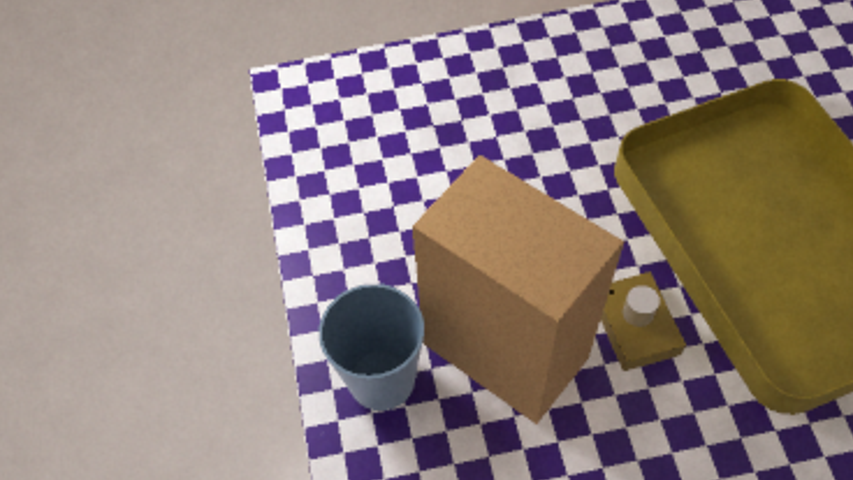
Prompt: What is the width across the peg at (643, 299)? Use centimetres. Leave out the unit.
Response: 2.8

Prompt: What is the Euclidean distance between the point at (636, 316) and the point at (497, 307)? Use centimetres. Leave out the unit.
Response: 19.1

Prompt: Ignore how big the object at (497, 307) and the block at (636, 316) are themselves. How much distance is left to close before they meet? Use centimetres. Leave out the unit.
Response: 2.5

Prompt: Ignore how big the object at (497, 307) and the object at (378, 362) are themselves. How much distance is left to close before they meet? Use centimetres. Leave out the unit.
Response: 0.9

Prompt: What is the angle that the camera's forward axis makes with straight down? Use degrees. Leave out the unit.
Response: 33

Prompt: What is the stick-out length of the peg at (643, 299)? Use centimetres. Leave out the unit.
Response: 2.6

